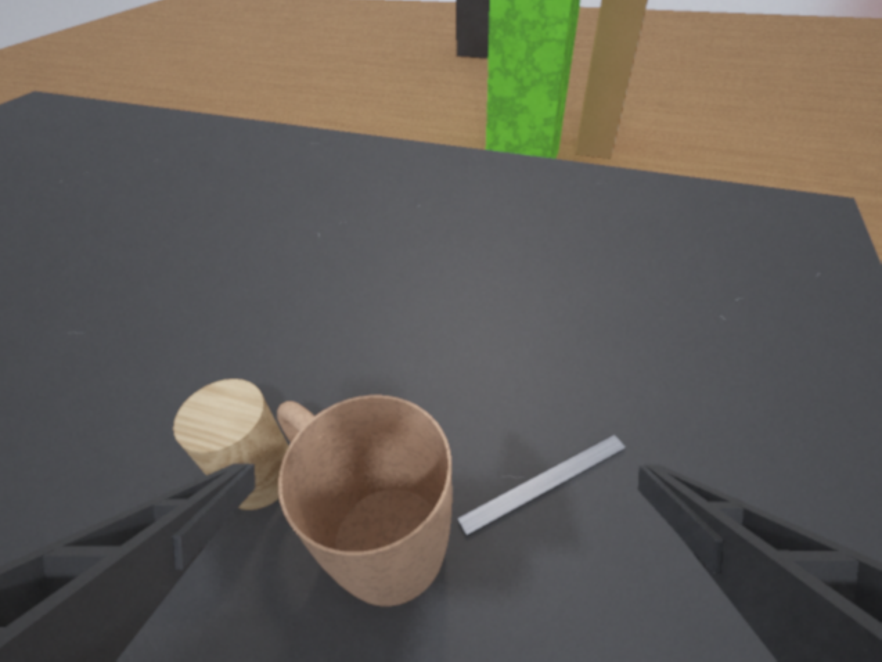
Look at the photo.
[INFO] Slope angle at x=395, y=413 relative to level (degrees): 90 deg
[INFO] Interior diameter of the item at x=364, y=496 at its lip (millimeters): 69 mm
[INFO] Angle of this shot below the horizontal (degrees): 46 deg
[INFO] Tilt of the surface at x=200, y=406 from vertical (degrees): 90 deg
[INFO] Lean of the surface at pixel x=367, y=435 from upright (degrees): 2 deg
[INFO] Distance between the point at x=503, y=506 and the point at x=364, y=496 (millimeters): 80 mm
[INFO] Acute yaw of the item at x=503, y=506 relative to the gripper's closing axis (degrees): 28 deg
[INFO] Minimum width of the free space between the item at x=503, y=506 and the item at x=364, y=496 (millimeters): 9 mm
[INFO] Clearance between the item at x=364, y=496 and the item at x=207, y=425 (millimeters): 5 mm
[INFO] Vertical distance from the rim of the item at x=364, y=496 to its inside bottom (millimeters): 85 mm
